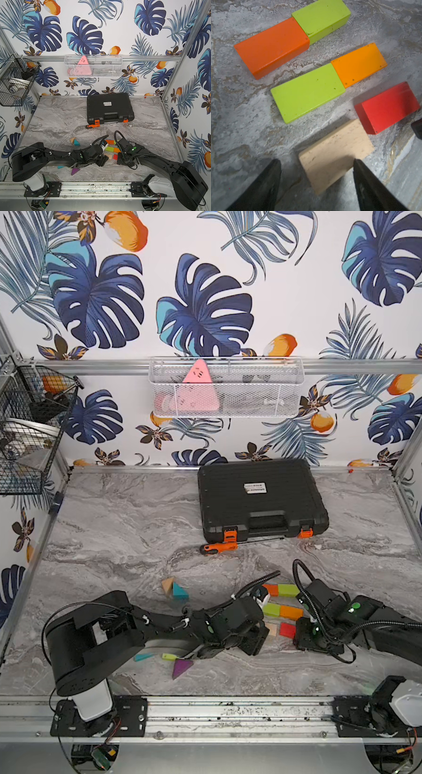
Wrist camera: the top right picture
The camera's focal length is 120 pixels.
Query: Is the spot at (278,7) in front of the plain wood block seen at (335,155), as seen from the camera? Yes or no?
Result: no
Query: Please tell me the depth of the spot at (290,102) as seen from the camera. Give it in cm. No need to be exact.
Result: It's about 9cm away.
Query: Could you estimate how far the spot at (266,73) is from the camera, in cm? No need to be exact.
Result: Roughly 10cm from the viewpoint.
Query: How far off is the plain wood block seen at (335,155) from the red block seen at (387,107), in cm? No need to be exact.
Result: ~6cm
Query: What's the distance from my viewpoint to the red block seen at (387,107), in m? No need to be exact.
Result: Close to 0.11m.
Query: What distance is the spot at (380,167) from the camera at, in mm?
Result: Looks like 112mm.
